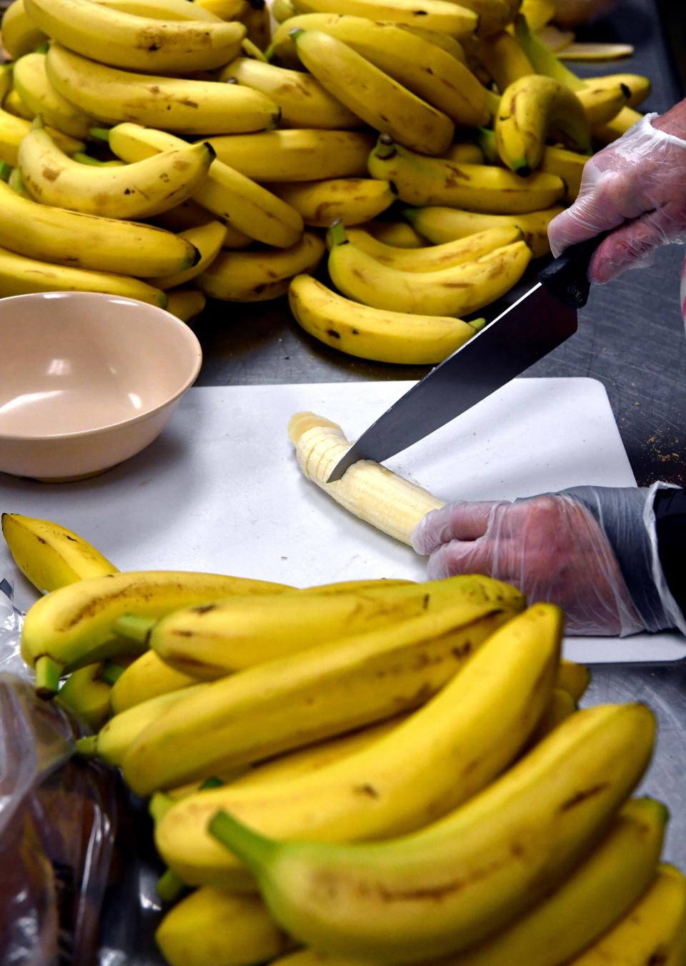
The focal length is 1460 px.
What gripper opening do I need for the green banana stem at x=243, y=840 in centimetres? Answer in JSON.
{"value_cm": 1.1}

From this photo, how wide is the banana at x=390, y=762 in centimetres? Answer in JSON.
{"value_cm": 3.8}

How wide should I open the fingers to get around the black knife handle at x=572, y=272 in centimetres? Answer in JSON.
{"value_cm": 2.8}

Find the distance between the green banana stem at x=243, y=840 and the chef's knife at x=483, y=359. Answer in centimetres. Answer in JSON.
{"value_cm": 46.6}

